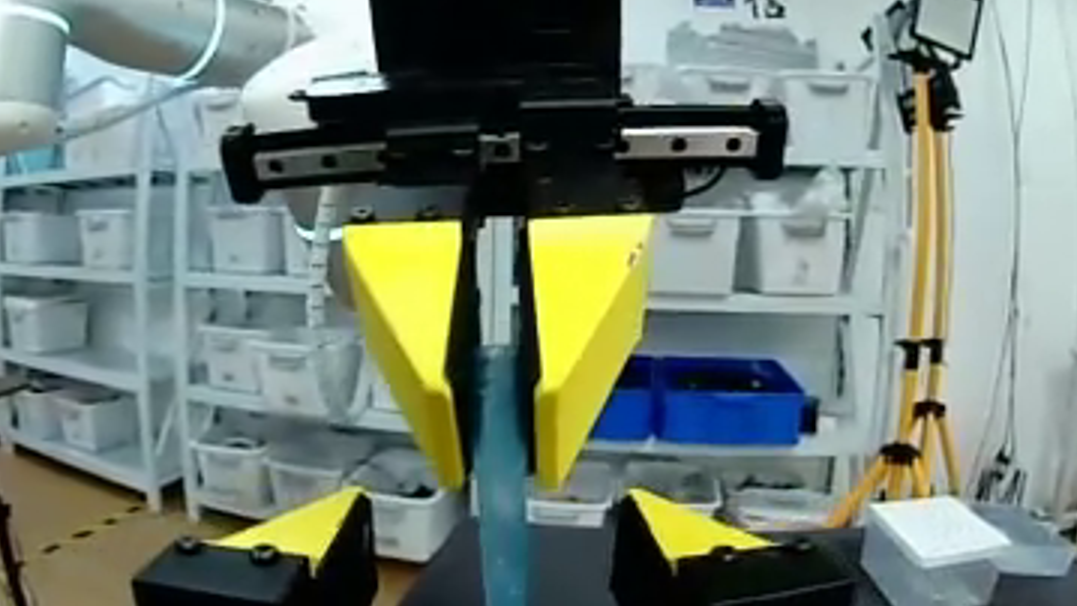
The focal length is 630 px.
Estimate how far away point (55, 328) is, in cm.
246.7
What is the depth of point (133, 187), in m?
2.724
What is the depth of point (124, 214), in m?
2.163
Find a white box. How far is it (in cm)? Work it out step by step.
Pixel: (697, 244)
Opposite edges: (694, 214), (694, 295)
Apparent size = 295 - 214 = 81 px
Real size ~ 22.0 cm
Depth = focal length * real size / apparent size = 630 * 22.0 / 81 = 171.1 cm
